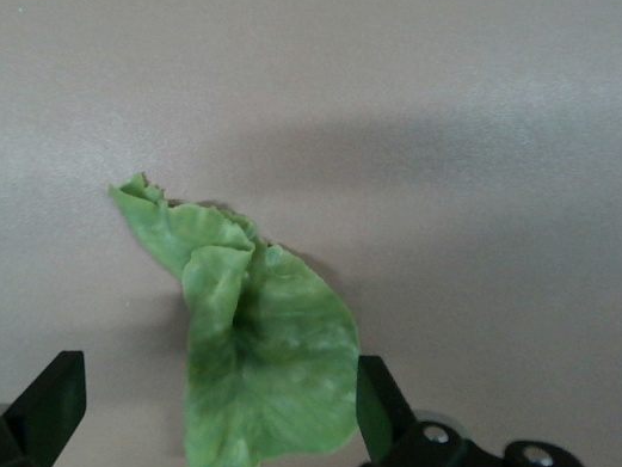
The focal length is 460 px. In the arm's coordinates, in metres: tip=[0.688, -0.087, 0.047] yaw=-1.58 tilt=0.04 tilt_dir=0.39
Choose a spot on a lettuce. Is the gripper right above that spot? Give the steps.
Lettuce: pixel (272, 333)
Where the gripper would land: (228, 343)
Gap right in the picture: about 0.020 m
Gap up in the picture: about 0.002 m
Picture right, in the arm's axes = (cos(yaw), sin(yaw)) = (cos(-1.58), sin(-1.58)) = (-0.009, -1.000)
Picture up, in the arm's axes = (-sin(yaw), cos(yaw)) = (1.000, -0.009)
Move = gap right * picture right + gap up * picture up = 0.020 * (-0.009, -1.000) + 0.002 * (1.000, -0.009) = (0.002, -0.020) m
Target = tip + move = (0.688, -0.087) + (0.002, -0.020) = (0.690, -0.107) m
Distance to move = sqrt(0.002^2 + (-0.020)^2) = 0.02010 m
Lined up (within 0.02 m)? 0.02010 >= 0.02, so no
